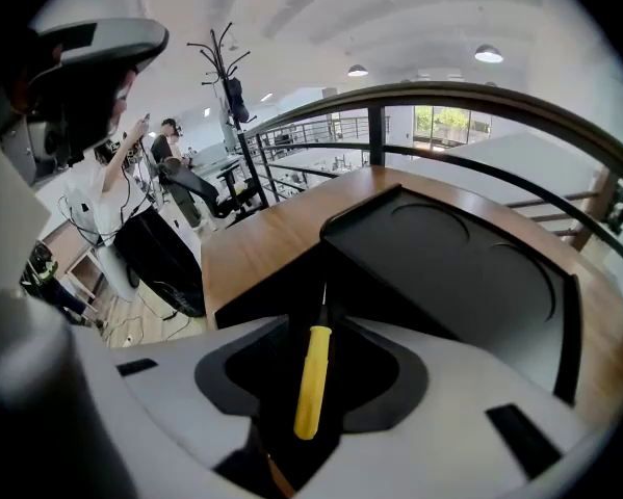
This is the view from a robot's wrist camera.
1. From the camera's viewpoint, is the spot at x=396, y=188 closer in than the box at x=449, y=256? Return JSON.
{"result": false}
2. From the camera's viewpoint, is the spot at x=281, y=229 closer in than the spot at x=178, y=303? Return JSON.
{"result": true}
3. From the camera's viewpoint, is the spot at x=359, y=239 closer in than the spot at x=253, y=279? Return JSON.
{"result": true}
